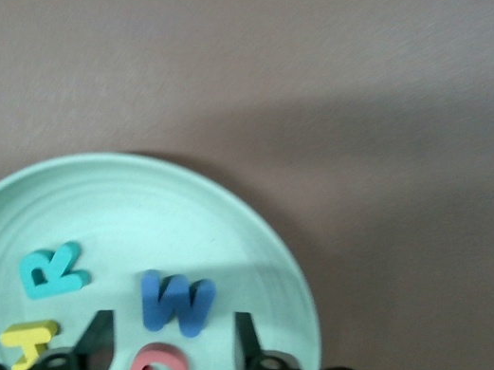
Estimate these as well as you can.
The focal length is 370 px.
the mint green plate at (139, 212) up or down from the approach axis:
up
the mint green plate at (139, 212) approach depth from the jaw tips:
2.7 cm
